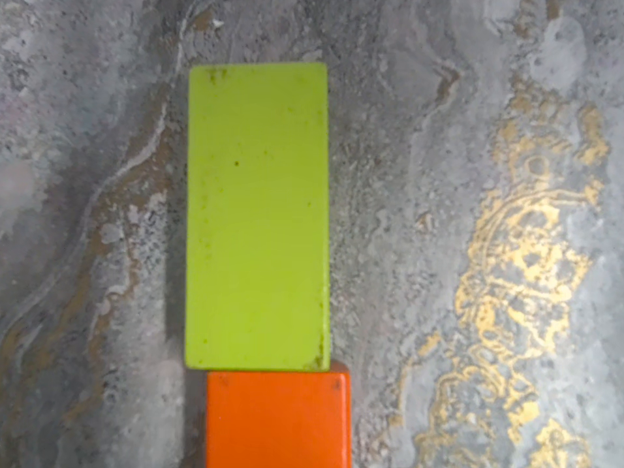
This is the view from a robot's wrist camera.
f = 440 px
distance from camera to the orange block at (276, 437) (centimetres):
7.9
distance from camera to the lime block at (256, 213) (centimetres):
8.5
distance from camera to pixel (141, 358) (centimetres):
9.5
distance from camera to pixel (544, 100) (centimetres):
10.4
